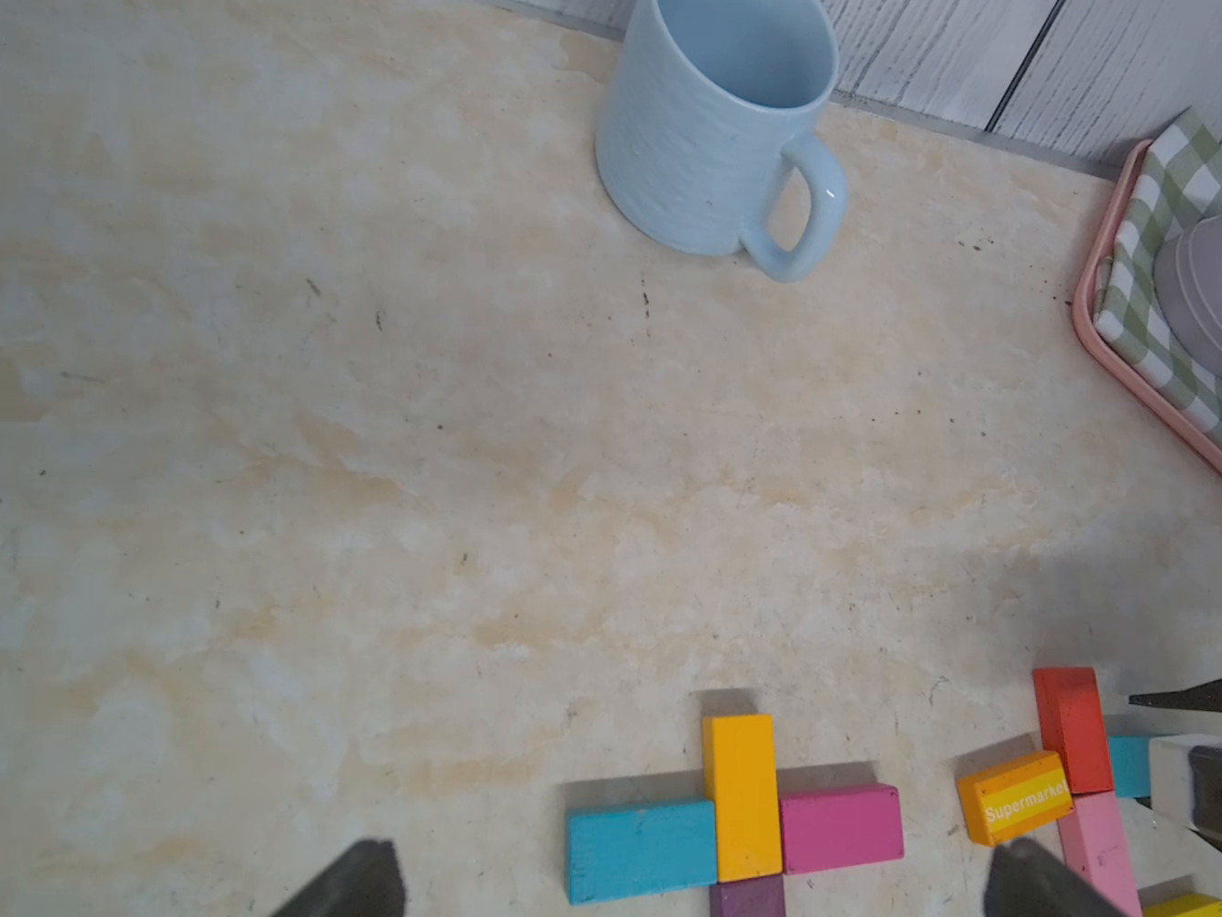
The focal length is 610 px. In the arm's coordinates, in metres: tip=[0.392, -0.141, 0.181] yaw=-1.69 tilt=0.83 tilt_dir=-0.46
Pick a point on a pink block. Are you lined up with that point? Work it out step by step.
Pink block: pixel (840, 826)
Where the gripper would land if lowered vertically: (532, 763)
Gap right in the image: about 0.132 m
Gap up in the image: about -0.026 m
Image right, in the arm's axes = (cos(yaw), sin(yaw)) = (cos(-1.69), sin(-1.69)) = (-0.119, -0.993)
Image up, in the arm's axes = (-sin(yaw), cos(yaw)) = (0.993, -0.119)
Move = gap right * image right + gap up * image up = 0.132 * (-0.119, -0.993) + (-0.026) * (0.993, -0.119) = (-0.042, -0.128) m
Goal = tip + move = (0.392, -0.141) + (-0.042, -0.128) = (0.350, -0.269) m
Distance to move = sqrt((-0.042)^2 + (-0.128)^2) = 0.135 m
Lined up (within 0.02 m)? 0.135 >= 0.02, so no
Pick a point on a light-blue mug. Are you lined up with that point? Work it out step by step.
Light-blue mug: pixel (694, 84)
Where the gripper would land if lowered vertically: (532, 763)
Gap right in the image: about 0.039 m
Gap up in the image: about 0.249 m
Image right, in the arm's axes = (cos(yaw), sin(yaw)) = (cos(-1.69), sin(-1.69)) = (-0.119, -0.993)
Image up, in the arm's axes = (-sin(yaw), cos(yaw)) = (0.993, -0.119)
Move = gap right * image right + gap up * image up = 0.039 * (-0.119, -0.993) + 0.249 * (0.993, -0.119) = (0.243, -0.068) m
Goal = tip + move = (0.392, -0.141) + (0.243, -0.068) = (0.635, -0.209) m
Distance to move = sqrt(0.243^2 + (-0.068)^2) = 0.252 m
Lined up (within 0.02 m)? 0.252 >= 0.02, so no
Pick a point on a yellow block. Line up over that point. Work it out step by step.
Yellow block: pixel (737, 735)
Where the gripper would land if lowered vertically: (532, 763)
Gap right in the image: about 0.084 m
Gap up in the image: about 0.009 m
Image right, in the arm's axes = (cos(yaw), sin(yaw)) = (cos(-1.69), sin(-1.69)) = (-0.119, -0.993)
Image up, in the arm's axes = (-sin(yaw), cos(yaw)) = (0.993, -0.119)
Move = gap right * image right + gap up * image up = 0.084 * (-0.119, -0.993) + 0.009 * (0.993, -0.119) = (-0.001, -0.084) m
Goal = tip + move = (0.392, -0.141) + (-0.001, -0.084) = (0.391, -0.225) m
Distance to move = sqrt((-0.001)^2 + (-0.084)^2) = 0.084 m
Lined up before moving (within 0.02 m)? 0.084 >= 0.02, so no
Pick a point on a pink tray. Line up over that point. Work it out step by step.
Pink tray: pixel (1100, 350)
Where the gripper would land if lowered vertically: (532, 763)
Gap right in the image: about 0.353 m
Gap up in the image: about 0.231 m
Image right, in the arm's axes = (cos(yaw), sin(yaw)) = (cos(-1.69), sin(-1.69)) = (-0.119, -0.993)
Image up, in the arm's axes = (-sin(yaw), cos(yaw)) = (0.993, -0.119)
Move = gap right * image right + gap up * image up = 0.353 * (-0.119, -0.993) + 0.231 * (0.993, -0.119) = (0.187, -0.378) m
Goal = tip + move = (0.392, -0.141) + (0.187, -0.378) = (0.579, -0.519) m
Distance to move = sqrt(0.187^2 + (-0.378)^2) = 0.422 m
Lined up before moving (within 0.02 m)? 0.422 >= 0.02, so no
